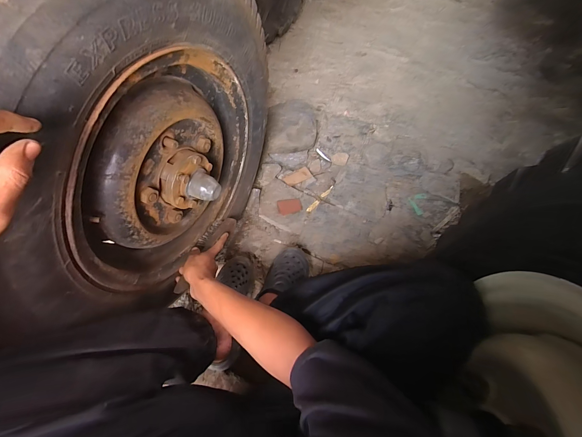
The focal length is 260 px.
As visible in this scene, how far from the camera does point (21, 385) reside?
28.2 centimetres

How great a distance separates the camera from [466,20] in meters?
1.21

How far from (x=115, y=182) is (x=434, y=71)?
124.5cm

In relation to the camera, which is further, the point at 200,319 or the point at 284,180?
the point at 284,180

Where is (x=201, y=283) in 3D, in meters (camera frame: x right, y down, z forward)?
(-0.177, 0.128, 0.513)

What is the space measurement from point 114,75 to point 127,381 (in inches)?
15.13

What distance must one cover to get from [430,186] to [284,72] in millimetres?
757

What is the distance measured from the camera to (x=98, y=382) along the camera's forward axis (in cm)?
32.4

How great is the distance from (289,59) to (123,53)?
1.06m

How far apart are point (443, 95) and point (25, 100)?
47.91 inches

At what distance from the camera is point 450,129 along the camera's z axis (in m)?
0.95

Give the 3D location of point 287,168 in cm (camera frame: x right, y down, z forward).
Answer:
(-1.3, -18.5, 95.9)

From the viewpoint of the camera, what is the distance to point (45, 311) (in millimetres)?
316

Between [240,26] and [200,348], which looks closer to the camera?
[240,26]

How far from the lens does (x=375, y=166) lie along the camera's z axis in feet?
3.05

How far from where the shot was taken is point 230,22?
41.6cm

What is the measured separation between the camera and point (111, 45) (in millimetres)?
267

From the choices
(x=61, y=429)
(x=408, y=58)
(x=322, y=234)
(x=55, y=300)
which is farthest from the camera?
(x=408, y=58)

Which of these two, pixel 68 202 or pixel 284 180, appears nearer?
pixel 68 202

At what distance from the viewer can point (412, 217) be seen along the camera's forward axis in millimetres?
822

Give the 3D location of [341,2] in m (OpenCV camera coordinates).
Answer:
(0.261, -1.110, 1.337)

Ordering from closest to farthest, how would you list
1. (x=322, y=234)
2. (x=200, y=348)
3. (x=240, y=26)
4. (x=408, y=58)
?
(x=240, y=26) → (x=200, y=348) → (x=322, y=234) → (x=408, y=58)

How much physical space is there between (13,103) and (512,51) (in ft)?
5.16
